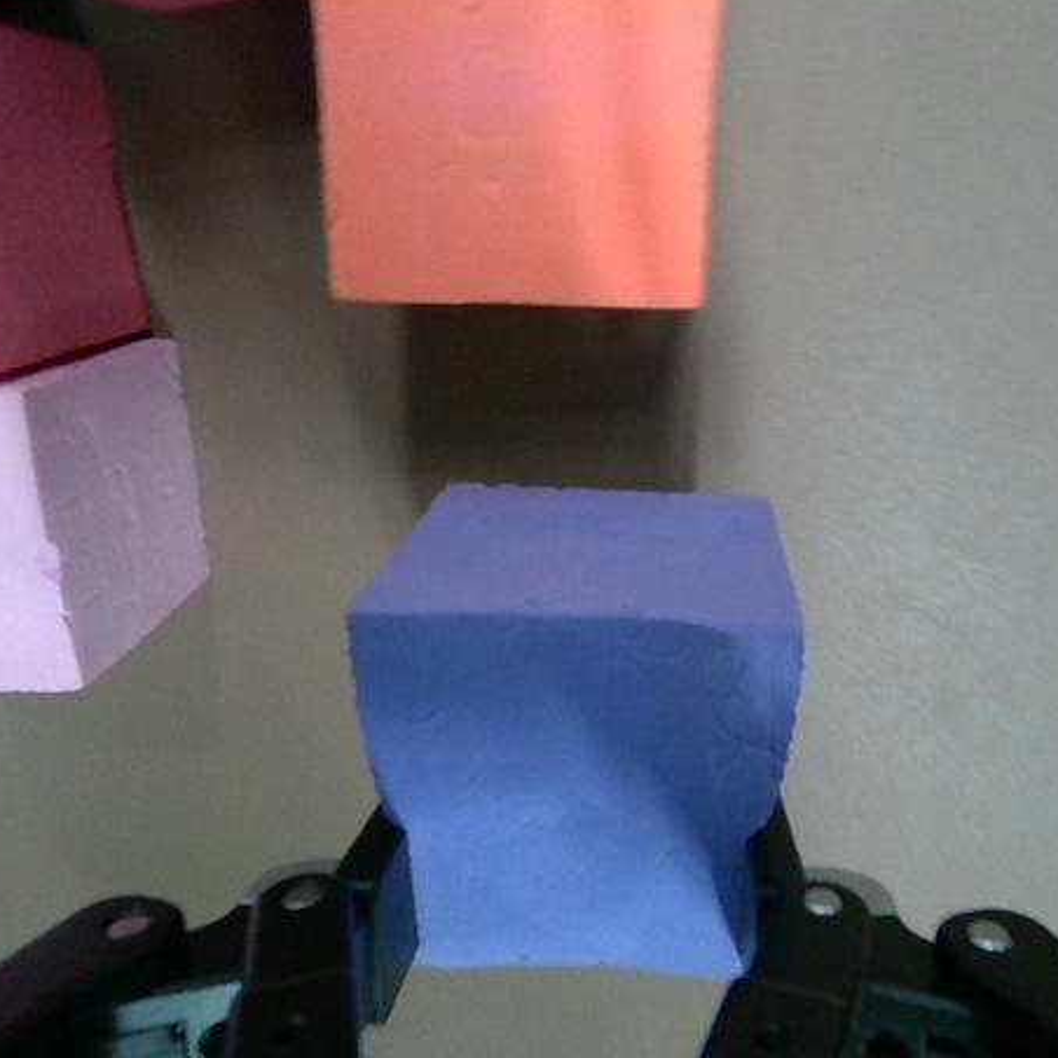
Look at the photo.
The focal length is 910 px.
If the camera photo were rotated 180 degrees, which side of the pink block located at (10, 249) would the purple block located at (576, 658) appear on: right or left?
left
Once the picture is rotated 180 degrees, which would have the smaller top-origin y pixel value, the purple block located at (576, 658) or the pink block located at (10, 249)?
the purple block
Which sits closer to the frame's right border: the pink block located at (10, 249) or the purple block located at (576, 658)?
the purple block
